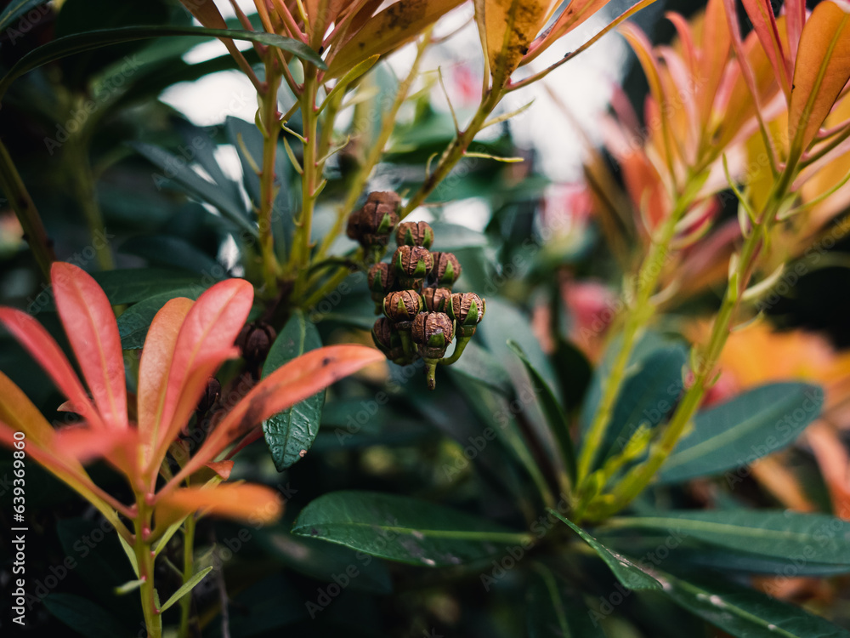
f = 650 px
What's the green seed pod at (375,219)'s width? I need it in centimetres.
about 0.6cm

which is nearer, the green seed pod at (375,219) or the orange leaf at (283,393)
the orange leaf

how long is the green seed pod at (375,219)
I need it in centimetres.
about 1.0cm

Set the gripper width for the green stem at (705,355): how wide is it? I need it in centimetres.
about 0.3cm

